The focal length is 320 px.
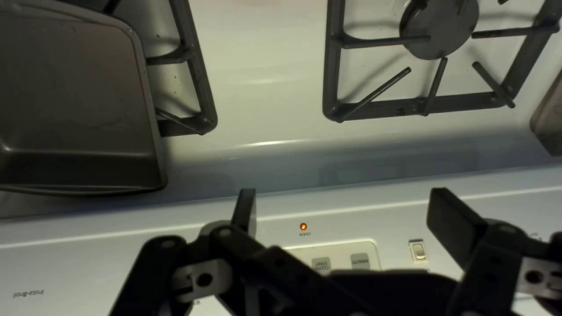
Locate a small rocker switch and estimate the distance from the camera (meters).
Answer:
(418, 251), 0.333 meters

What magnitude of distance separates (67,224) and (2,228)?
0.235 feet

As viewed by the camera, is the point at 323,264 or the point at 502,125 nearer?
the point at 323,264

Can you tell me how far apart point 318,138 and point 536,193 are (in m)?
0.262

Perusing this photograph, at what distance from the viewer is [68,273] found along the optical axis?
329mm

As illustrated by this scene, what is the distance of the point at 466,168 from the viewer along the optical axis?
1.555 feet

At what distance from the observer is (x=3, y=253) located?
0.340 meters

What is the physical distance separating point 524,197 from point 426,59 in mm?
191

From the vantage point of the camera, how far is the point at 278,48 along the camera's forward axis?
365 millimetres

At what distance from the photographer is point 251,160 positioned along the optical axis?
1.508 feet

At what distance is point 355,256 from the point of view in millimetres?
332

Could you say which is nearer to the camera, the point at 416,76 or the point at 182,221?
the point at 182,221

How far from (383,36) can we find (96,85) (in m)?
0.322

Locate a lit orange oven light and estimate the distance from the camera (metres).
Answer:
[303,227], 0.346 metres

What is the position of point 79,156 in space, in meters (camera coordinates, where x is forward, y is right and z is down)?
(0.407, -0.256, -0.005)

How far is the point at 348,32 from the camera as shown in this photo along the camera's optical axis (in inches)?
14.22

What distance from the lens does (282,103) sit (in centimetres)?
41.7

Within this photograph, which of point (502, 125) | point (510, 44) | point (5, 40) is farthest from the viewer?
point (502, 125)

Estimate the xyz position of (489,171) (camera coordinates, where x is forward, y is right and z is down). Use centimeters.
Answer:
(37.8, 24.3, 1.4)
